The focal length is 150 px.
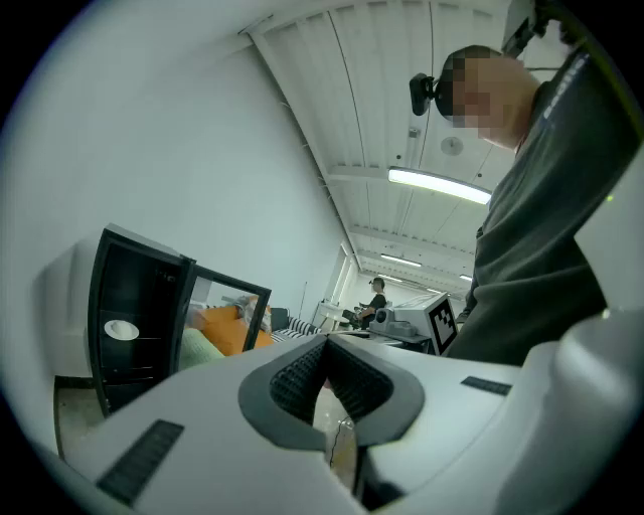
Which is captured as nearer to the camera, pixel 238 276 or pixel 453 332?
pixel 453 332

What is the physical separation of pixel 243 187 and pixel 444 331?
60.33 inches

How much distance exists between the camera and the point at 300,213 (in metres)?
2.130

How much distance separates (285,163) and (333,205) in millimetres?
1670

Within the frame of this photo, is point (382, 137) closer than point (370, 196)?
Yes

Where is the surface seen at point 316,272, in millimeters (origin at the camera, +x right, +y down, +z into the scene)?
(-143, 291, 3027)

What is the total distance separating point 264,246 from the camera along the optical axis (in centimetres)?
161.6

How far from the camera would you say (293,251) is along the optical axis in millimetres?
2167

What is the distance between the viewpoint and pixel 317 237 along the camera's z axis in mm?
2767

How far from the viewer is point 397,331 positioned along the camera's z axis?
0.160 metres

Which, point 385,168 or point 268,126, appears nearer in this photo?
point 268,126

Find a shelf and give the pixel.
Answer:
[150,343]

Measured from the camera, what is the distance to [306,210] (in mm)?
2252

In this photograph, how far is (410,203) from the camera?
2.452m

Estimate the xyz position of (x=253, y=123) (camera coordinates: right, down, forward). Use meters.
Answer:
(-0.639, -1.223, 1.035)

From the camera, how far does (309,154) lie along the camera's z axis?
1.965 metres

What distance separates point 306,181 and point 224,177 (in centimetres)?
128.3

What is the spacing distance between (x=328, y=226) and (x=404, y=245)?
2347 millimetres
